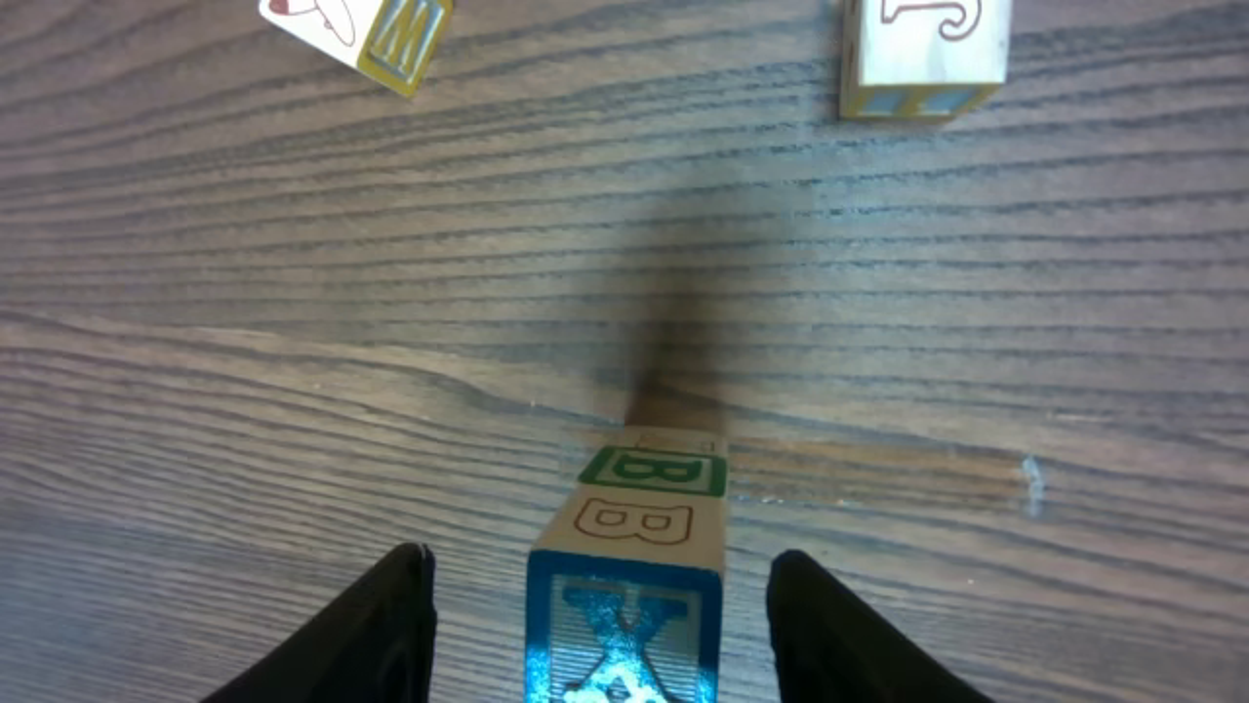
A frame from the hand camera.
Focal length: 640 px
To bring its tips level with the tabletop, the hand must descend 89 millimeters.
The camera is 177 millimeters above the tabletop.
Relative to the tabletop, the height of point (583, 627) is 92 millimeters.
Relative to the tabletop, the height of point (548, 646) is 92 millimeters.
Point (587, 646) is 92 millimeters above the tabletop.
